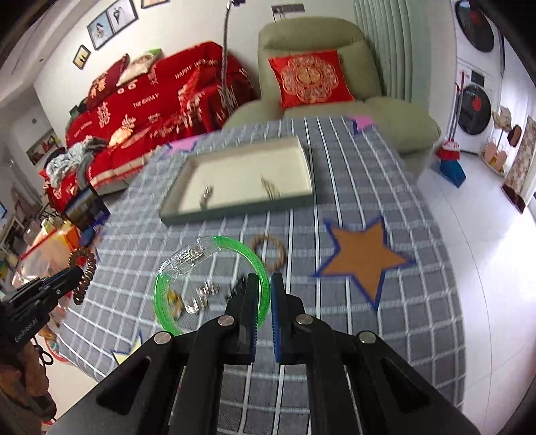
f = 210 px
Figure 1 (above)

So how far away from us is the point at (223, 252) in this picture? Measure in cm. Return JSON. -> {"value_cm": 31.1}
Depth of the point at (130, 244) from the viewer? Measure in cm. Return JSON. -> {"value_cm": 37.4}
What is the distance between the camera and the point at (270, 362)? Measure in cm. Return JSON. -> {"value_cm": 20.1}
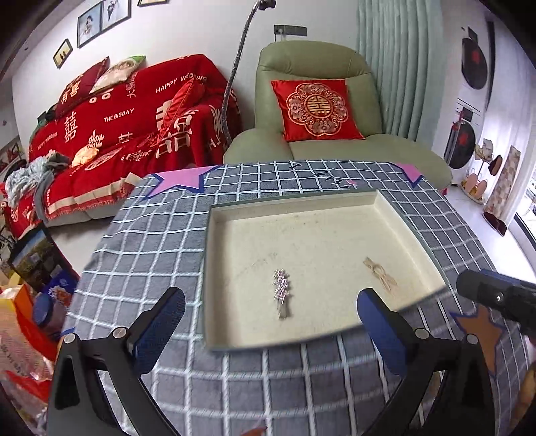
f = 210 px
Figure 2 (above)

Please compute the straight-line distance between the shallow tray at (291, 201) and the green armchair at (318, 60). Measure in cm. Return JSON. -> {"value_cm": 109.6}
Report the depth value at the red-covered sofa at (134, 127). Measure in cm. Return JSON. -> {"value_cm": 109.2}
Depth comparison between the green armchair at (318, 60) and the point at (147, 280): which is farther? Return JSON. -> {"value": "green armchair at (318, 60)"}
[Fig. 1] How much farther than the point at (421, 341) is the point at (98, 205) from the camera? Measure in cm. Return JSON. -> {"value_cm": 45.9}
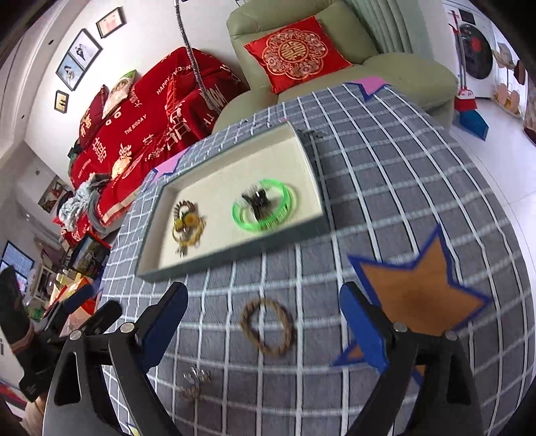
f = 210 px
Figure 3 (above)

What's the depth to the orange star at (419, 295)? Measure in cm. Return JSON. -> {"value_cm": 12.7}
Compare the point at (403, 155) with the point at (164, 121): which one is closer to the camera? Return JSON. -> {"value": "point at (403, 155)"}
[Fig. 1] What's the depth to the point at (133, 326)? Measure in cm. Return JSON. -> {"value_cm": 25.5}
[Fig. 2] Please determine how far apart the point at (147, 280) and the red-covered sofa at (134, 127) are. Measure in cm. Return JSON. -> {"value_cm": 140.2}
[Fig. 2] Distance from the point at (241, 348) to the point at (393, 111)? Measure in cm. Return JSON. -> {"value_cm": 136.8}
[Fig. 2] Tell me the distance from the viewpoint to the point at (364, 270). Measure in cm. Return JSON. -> {"value_cm": 24.0}
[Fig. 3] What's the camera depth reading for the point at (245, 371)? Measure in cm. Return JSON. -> {"value_cm": 16.0}
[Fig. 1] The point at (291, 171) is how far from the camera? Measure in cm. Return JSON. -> {"value_cm": 40.1}
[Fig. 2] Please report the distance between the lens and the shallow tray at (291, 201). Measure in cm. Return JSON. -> {"value_cm": 31.0}
